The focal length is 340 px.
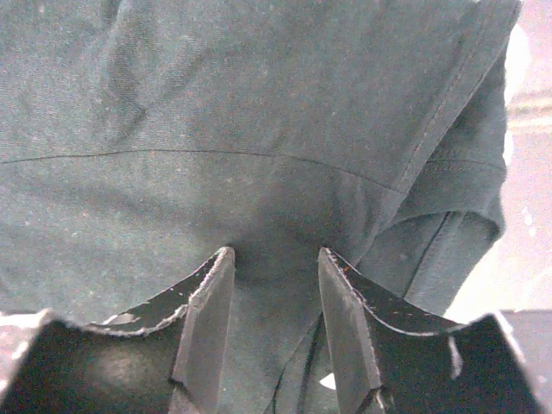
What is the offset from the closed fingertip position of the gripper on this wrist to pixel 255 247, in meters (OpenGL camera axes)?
(-0.008, 0.004, 0.005)

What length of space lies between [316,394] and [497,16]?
17.1 cm

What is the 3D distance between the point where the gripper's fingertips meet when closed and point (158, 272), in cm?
5.4

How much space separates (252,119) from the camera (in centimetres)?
13.1

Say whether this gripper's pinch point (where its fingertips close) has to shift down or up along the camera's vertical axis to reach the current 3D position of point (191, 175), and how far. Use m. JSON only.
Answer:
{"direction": "up", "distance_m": 0.033}

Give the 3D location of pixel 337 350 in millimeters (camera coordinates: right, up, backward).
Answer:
(19, -46, -110)

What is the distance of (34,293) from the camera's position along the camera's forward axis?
0.16 meters

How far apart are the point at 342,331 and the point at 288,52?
98 mm

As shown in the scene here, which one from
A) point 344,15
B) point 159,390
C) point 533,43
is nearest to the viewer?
point 159,390

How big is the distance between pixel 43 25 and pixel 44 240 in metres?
0.09

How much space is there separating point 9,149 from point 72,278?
0.201 feet

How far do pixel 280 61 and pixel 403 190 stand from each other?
6.7 centimetres

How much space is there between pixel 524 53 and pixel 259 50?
11.2 centimetres

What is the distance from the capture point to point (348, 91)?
12.4cm

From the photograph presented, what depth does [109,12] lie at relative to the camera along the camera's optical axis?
0.13 metres

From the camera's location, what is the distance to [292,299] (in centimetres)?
15.4

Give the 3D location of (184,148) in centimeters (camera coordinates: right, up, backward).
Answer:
(-3.8, 2.5, -13.4)

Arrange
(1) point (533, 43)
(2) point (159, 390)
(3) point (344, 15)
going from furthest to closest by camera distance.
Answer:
1. (1) point (533, 43)
2. (3) point (344, 15)
3. (2) point (159, 390)

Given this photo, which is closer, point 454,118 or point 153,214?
point 454,118

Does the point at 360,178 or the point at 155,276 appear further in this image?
the point at 155,276

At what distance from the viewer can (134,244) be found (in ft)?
0.49

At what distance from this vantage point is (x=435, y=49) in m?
0.12

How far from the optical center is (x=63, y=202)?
14.4 cm

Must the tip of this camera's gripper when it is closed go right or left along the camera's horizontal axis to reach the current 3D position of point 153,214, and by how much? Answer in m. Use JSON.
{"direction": "left", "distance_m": 0.051}

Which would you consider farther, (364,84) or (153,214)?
(153,214)

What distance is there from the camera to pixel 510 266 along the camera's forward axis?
0.16 meters

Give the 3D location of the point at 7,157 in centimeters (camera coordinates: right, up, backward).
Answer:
(-11.3, 2.2, -13.9)
